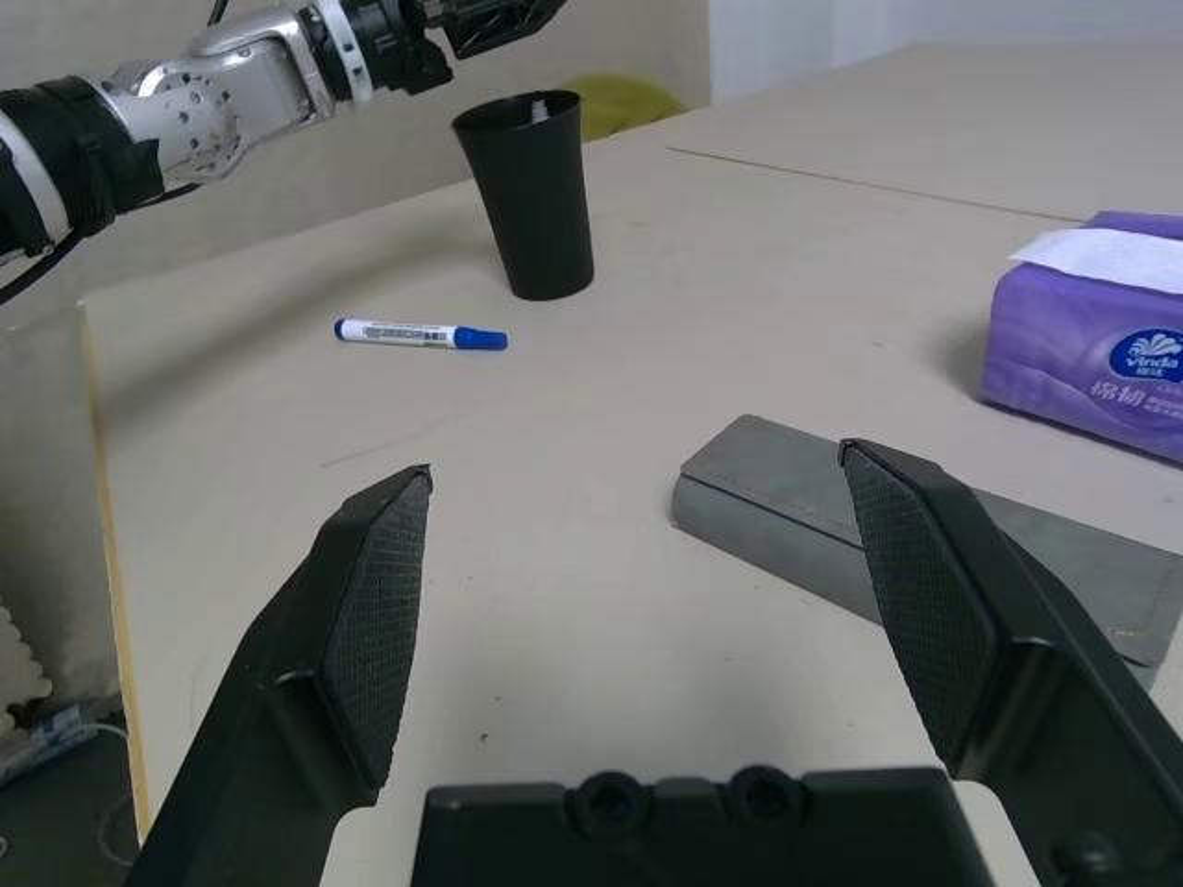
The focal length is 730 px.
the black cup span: 0.139 metres
